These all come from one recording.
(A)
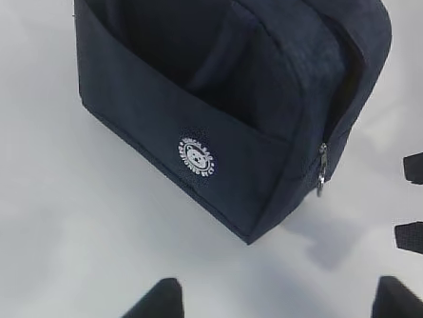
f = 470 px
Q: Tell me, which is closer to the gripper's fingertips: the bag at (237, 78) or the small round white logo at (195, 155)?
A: the bag
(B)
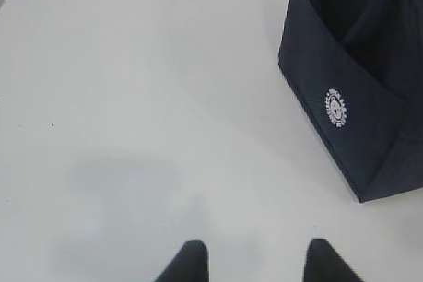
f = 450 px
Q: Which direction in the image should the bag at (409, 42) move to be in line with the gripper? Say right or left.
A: left
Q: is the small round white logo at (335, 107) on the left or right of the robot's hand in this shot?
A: right
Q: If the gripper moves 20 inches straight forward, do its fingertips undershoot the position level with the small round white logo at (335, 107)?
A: no
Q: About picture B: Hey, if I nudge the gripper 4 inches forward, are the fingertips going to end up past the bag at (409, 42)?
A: no
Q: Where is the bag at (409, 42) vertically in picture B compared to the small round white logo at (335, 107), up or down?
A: up
